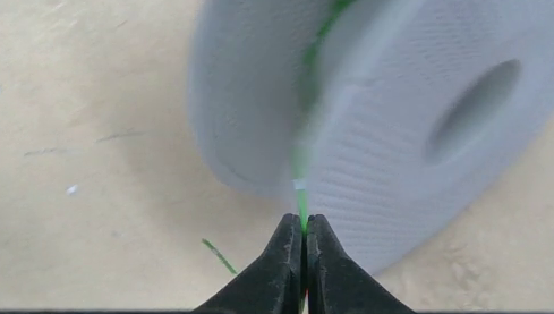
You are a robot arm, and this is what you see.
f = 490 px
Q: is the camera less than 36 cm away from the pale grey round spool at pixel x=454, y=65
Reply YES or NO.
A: YES
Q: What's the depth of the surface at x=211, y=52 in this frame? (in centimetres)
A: Around 18.0 cm
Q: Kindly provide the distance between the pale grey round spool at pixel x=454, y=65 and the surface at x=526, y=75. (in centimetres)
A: Around 6.0 cm
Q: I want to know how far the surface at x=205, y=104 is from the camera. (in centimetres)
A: Around 19.4 cm
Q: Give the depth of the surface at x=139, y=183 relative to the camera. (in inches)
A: Around 11.8 in
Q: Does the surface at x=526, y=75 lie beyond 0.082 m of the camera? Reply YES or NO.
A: YES
